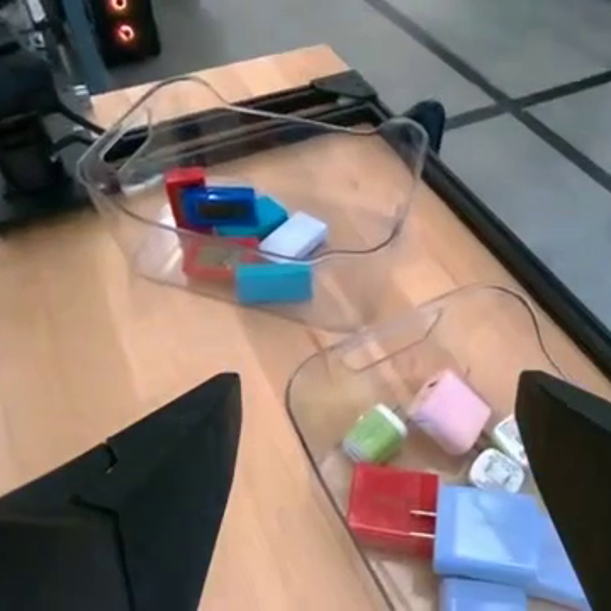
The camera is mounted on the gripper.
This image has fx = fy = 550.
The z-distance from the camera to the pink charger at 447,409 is 14.5 inches.
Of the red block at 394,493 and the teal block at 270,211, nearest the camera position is the red block.
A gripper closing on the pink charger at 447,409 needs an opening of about 1.9 inches.
